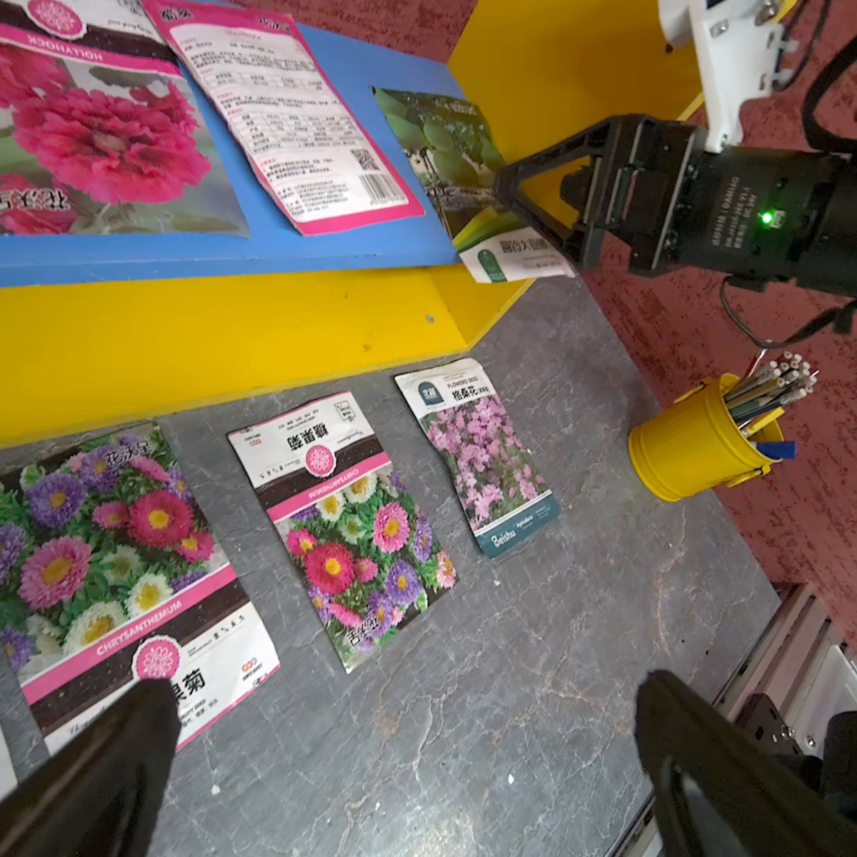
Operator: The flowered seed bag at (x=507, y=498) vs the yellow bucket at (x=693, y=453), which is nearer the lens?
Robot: the flowered seed bag
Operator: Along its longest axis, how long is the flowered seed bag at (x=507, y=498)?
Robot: 16.8 cm
